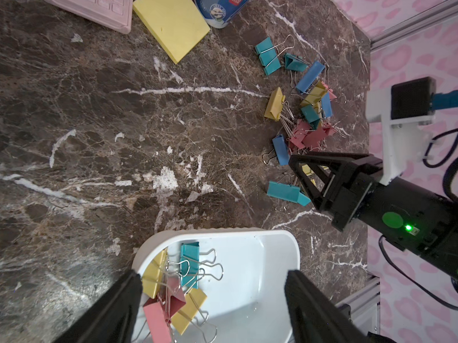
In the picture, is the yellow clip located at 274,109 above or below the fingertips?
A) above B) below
A
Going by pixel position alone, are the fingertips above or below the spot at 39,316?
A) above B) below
A
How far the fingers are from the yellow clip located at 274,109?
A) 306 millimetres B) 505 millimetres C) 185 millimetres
A
